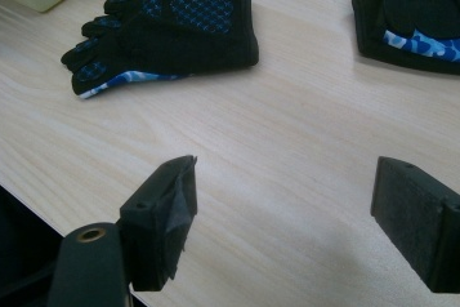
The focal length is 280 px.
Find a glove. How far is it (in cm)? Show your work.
Pixel: (183, 38)
Endpoints: (62, 57), (250, 21)
Apparent span = √((250 − 62)² + (57 − 21)²) = 191 px
Real span ≈ 12.1 cm
Distance from the camera = focal length × real span / apparent span = 280 × 12.1 / 191 = 17.7 cm
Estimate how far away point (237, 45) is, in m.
0.169
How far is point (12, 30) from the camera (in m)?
0.204
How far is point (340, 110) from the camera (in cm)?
16.1
